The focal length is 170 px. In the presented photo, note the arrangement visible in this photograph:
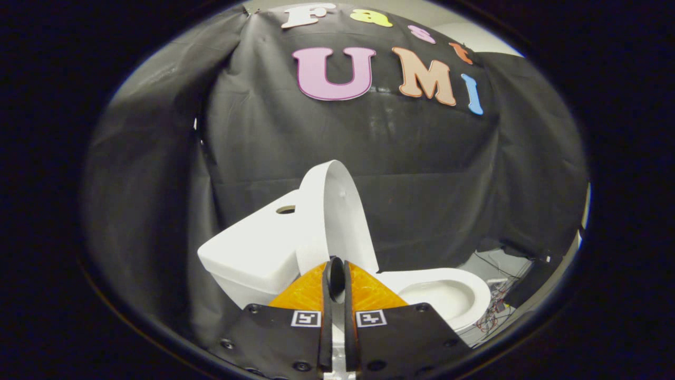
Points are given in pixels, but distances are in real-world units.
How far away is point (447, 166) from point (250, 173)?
2.730 ft

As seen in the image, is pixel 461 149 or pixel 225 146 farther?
pixel 461 149

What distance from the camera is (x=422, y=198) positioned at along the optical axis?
71.4cm

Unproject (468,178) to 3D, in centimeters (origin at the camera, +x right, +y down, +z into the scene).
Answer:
(69.2, -11.5, 75.6)

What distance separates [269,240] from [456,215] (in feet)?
3.05

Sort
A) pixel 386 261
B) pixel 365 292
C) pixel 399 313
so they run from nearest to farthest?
pixel 399 313, pixel 365 292, pixel 386 261

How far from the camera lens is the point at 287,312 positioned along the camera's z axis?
62 millimetres

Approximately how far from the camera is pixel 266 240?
18.0cm

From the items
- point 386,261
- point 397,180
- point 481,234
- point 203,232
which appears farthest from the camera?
point 481,234

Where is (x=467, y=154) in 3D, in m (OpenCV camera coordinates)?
(0.655, -0.255, 0.701)

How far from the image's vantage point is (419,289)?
417 mm

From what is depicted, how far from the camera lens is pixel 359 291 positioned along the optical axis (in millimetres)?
90

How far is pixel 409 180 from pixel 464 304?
58.7 cm

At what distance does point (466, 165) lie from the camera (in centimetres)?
72.8

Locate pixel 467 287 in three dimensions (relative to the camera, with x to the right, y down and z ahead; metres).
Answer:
(0.383, 0.318, 0.346)

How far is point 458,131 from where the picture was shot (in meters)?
0.64

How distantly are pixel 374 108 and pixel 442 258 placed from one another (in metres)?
0.95

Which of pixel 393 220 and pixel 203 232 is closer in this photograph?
pixel 203 232

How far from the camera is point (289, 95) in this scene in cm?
49.0

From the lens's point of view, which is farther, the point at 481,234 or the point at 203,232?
the point at 481,234

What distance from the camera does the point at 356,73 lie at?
0.48 meters

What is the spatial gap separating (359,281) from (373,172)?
57.4 centimetres

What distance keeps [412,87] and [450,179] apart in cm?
51.9
